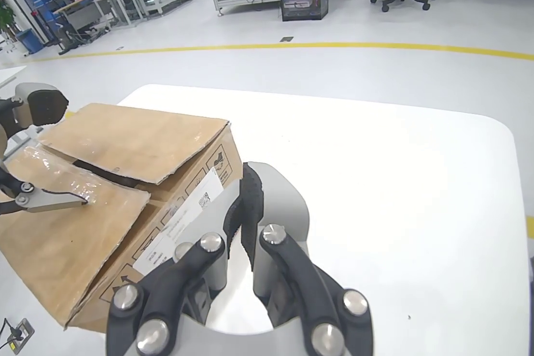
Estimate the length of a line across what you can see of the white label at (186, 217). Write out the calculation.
Real span ≈ 13.0 cm
Edges: (141, 273), (218, 178)
Apparent span = sqrt((218 - 141)^2 + (273 - 178)^2) = 122 px
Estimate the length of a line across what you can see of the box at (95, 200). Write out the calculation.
Real span ≈ 24.2 cm
Edges: (23, 282), (173, 113)
Apparent span = sqrt((173 - 23)^2 + (282 - 113)^2) = 226 px
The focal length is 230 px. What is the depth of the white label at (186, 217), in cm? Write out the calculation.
Distance = focal length * real span / apparent span = 230 * 13.0 / 122 = 24.5 cm
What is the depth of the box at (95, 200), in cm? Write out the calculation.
Distance = focal length * real span / apparent span = 230 * 24.2 / 226 = 24.6 cm
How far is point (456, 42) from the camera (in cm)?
169.1
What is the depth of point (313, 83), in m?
1.70
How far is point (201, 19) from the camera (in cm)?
341.3
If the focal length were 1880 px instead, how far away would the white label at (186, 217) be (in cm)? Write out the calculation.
Distance = focal length * real span / apparent span = 1880 * 13.0 / 122 = 200.3 cm
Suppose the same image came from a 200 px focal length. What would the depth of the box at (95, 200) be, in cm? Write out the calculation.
Distance = focal length * real span / apparent span = 200 * 24.2 / 226 = 21.4 cm
